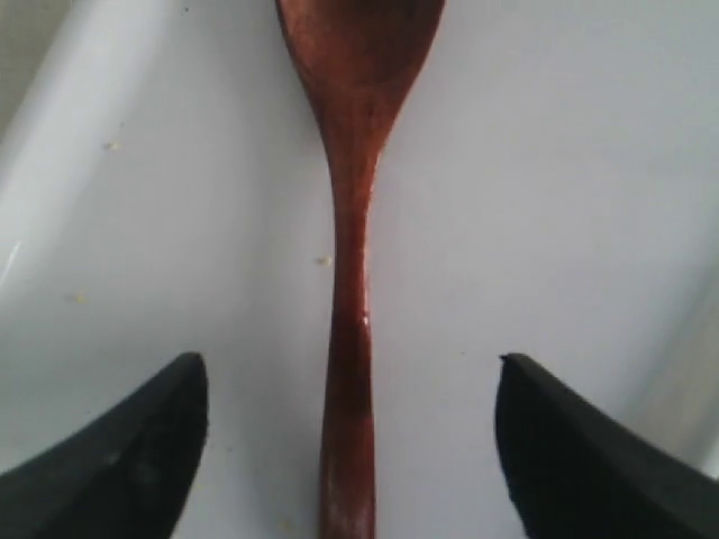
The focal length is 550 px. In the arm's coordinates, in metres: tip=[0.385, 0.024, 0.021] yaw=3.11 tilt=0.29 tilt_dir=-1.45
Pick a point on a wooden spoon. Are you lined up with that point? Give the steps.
Wooden spoon: pixel (351, 282)
Spot straight below the gripper: (357, 366)
Error right in the image: about -0.002 m
Error up in the image: about 0.021 m
Image right, in the arm's axes = (cos(yaw), sin(yaw)) = (cos(3.11), sin(3.11)) = (-1.000, 0.032)
Image up, in the arm's axes = (-sin(yaw), cos(yaw)) = (-0.032, -1.000)
Move = error right * image right + error up * image up = -0.002 * (-1.000, 0.032) + 0.021 * (-0.032, -1.000) = (0.001, -0.021) m
Target = tip + move = (0.385, 0.024) + (0.001, -0.021) = (0.386, 0.003) m
Distance to move = sqrt(0.001^2 + (-0.021)^2) = 0.021 m
Lined up (within 0.02 m)? 0.021 >= 0.02, so no
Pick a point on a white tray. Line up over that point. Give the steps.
White tray: pixel (562, 168)
Spot straight below the gripper: (357, 366)
Error right in the image: about 0.052 m
Error up in the image: about 0.051 m
Image right, in the arm's axes = (cos(yaw), sin(yaw)) = (cos(3.11), sin(3.11)) = (-1.000, 0.032)
Image up, in the arm's axes = (-sin(yaw), cos(yaw)) = (-0.032, -1.000)
Move = error right * image right + error up * image up = 0.052 * (-1.000, 0.032) + 0.051 * (-0.032, -1.000) = (-0.054, -0.049) m
Target = tip + move = (0.385, 0.024) + (-0.054, -0.049) = (0.331, -0.025) m
Distance to move = sqrt((-0.054)^2 + (-0.049)^2) = 0.073 m
Lined up before the move (within 0.02 m)? 0.073 >= 0.02, so no
